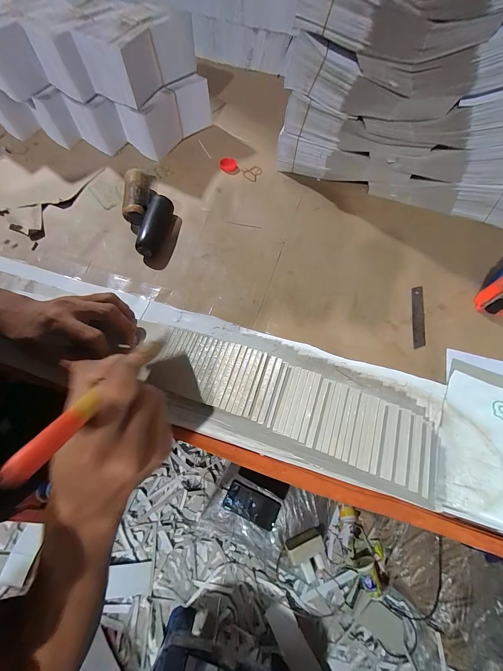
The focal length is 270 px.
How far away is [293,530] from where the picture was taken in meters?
0.798

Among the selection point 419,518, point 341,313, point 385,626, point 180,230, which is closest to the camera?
point 419,518

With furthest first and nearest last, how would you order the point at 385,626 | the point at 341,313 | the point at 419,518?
the point at 385,626 > the point at 341,313 > the point at 419,518

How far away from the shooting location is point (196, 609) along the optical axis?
806 mm

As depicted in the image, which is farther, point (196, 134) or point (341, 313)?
point (196, 134)

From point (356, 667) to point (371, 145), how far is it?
1.306 m

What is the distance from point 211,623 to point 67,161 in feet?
3.998

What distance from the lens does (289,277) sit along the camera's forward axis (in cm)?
42.4

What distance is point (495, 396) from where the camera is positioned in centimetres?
32.4

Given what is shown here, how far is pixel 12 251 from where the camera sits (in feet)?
1.454

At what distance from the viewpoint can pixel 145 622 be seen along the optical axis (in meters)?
0.787

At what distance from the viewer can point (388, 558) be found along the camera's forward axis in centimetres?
83.4

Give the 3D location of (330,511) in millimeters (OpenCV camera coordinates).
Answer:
(245, 541, 822)

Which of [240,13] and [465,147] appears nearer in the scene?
[465,147]

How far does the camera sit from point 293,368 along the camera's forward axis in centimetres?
31.1

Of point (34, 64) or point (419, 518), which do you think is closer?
point (419, 518)

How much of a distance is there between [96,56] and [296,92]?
31.7 cm

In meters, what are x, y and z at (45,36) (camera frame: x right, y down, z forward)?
(-0.311, -0.454, 0.434)

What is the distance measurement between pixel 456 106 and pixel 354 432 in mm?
456

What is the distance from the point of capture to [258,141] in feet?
1.879

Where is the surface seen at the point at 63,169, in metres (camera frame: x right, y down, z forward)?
(-0.345, -0.304, 0.521)

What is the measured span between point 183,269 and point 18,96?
430 millimetres

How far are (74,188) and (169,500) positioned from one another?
915mm
